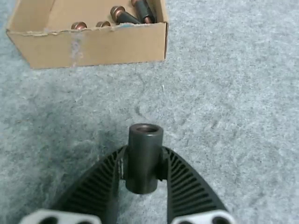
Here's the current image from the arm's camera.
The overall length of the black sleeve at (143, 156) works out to 0.04 m.
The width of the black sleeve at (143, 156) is 0.02 m.
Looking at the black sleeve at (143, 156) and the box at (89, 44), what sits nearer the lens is the black sleeve.
